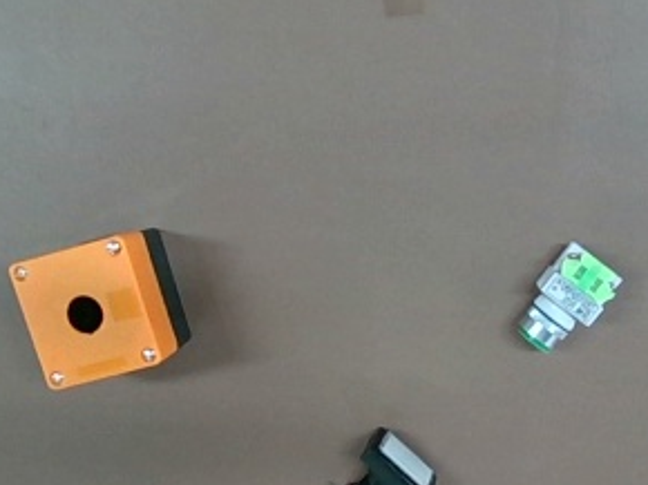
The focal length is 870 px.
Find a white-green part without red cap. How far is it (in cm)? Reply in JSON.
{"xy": [577, 280], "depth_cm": 51.0}
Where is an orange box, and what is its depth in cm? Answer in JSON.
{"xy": [101, 307], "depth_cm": 49.2}
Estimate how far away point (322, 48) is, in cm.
51.9
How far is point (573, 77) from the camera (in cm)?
51.4
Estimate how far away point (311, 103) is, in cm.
52.5
